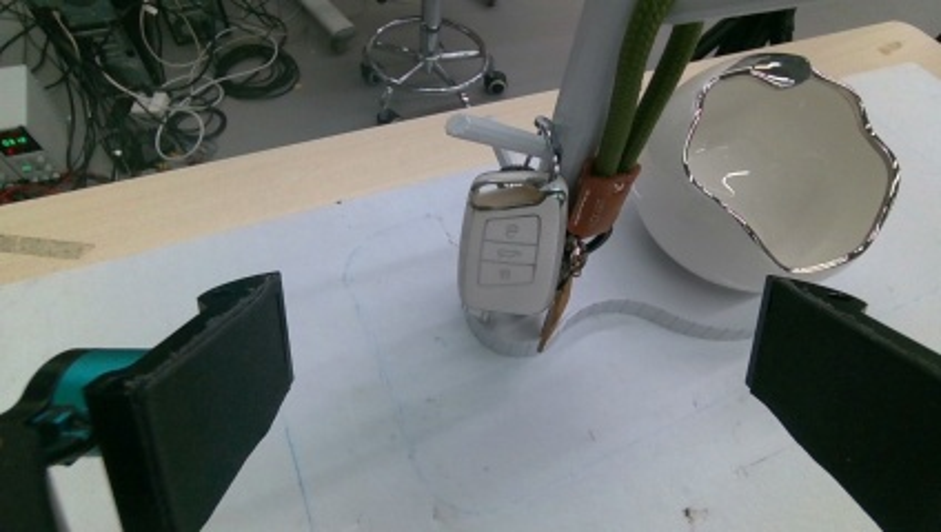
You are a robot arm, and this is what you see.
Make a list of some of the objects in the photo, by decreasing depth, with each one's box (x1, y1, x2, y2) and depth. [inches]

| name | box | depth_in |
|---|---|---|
| black cable | [215, 44, 300, 100] | 52.2 |
| black cable | [162, 38, 217, 104] | 49.0 |
| metal swivel stool | [362, 0, 506, 124] | 48.3 |
| black cable | [164, 106, 226, 142] | 47.9 |
| black cable | [78, 93, 100, 173] | 44.0 |
| white power supply | [0, 64, 67, 186] | 39.2 |
| white ceramic bowl | [635, 53, 899, 293] | 12.2 |
| silver car key fob | [459, 171, 568, 315] | 7.0 |

